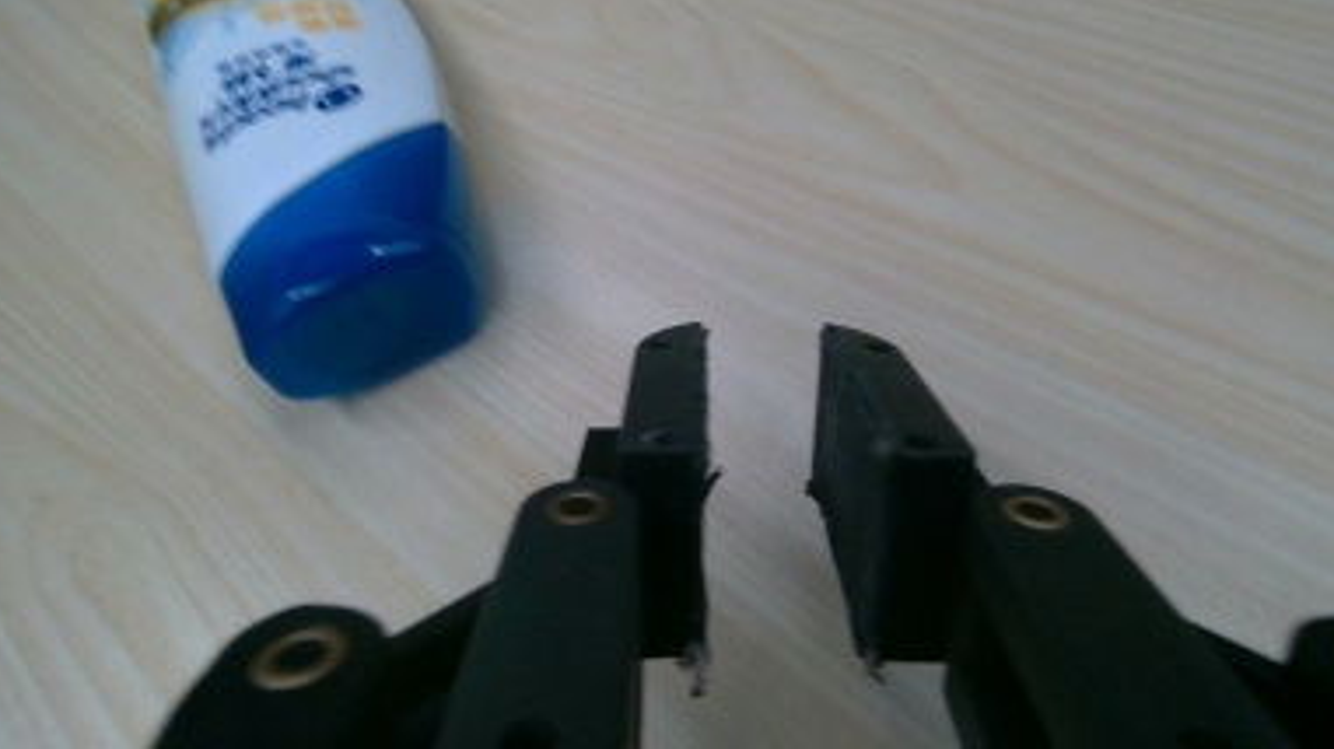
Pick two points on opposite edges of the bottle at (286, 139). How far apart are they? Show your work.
Actual size ≈ 5.3 cm
Endpoints: (184, 167), (441, 99)
Size in the image = √((441 − 184)² + (167 − 99)²) = 266 px
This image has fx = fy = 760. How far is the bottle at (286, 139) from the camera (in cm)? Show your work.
Distance from the camera = focal length × actual size / size in the image = 760 × 5.3 / 266 = 15.1 cm
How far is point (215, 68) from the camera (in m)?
0.160
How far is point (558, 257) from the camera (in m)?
0.168
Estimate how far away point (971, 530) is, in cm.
7.0
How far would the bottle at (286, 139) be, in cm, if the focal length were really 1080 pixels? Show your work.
Distance from the camera = focal length × actual size / size in the image = 1080 × 5.3 / 266 = 21.5 cm
